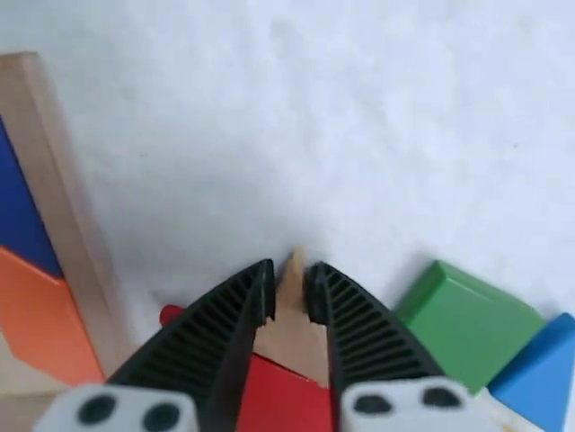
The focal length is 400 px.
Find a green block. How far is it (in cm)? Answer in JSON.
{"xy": [470, 324], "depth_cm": 11.4}
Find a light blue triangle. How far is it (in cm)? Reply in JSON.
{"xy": [534, 384], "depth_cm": 12.4}
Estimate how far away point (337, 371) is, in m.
0.085
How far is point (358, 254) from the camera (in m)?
0.119
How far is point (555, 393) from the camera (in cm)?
12.5
